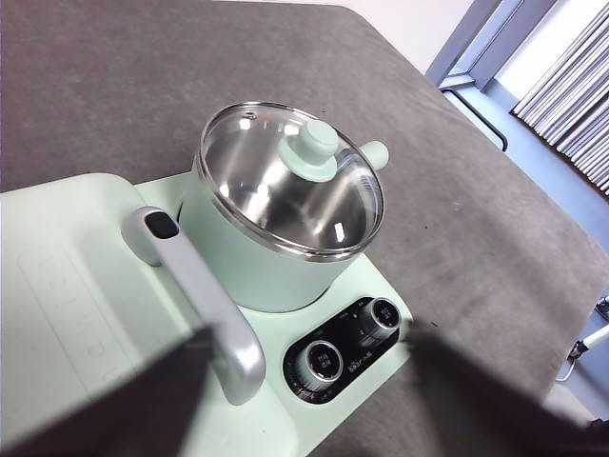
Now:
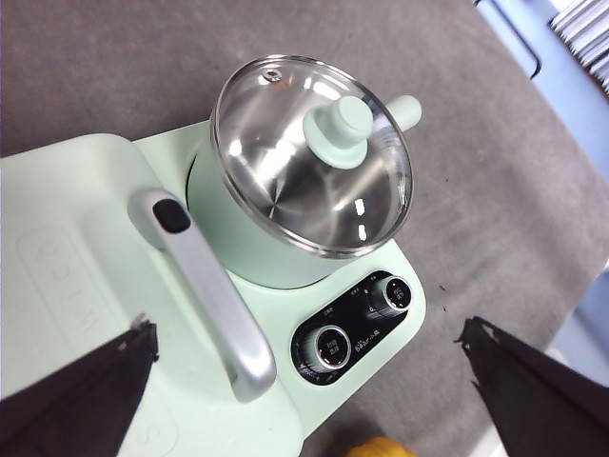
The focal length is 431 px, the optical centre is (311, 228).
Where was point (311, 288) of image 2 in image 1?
[303, 312]
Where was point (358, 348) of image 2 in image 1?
[351, 369]
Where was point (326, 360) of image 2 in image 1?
[319, 373]
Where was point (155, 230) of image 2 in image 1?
[147, 240]
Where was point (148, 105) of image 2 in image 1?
[143, 166]
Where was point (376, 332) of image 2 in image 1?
[368, 354]
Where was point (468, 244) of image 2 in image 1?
[455, 283]
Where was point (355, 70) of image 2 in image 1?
hidden
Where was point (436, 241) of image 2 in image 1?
[422, 280]
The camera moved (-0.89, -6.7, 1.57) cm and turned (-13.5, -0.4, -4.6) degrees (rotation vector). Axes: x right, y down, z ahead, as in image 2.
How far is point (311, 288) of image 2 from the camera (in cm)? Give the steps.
In image 1: (303, 312)
Lens distortion: small
Without the rotation = (303, 312) rotated by (13.5, 0.4, 4.6) degrees = (304, 209)
Shift in y = 209 - 288 = -79 px
Pixels from centre = 209 - 228 = -19 px
Depth = (focal length · move down - pixels from centre · move ahead) / shift = (431 · (-6.7) - (-19) · 1.57) / (-79) = (-2887.7 - (-29.83)) / (-79) = -2857.87 / (-79) = 36.2 cm
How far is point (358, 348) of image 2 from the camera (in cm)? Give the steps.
In image 1: (351, 369)
Lens distortion: small
Without the rotation = (351, 369) rotated by (13.5, 0.4, 4.6) degrees = (345, 266)
Shift in y = 266 - 348 = -82 px
Pixels from centre = 266 - 228 = 38 px
Depth = (focal length · move down - pixels from centre · move ahead) / shift = (431 · (-6.7) - 38 · 1.57) / (-82) = (-2887.7 - 59.66) / (-82) = -2947.36 / (-82) = 35.9 cm
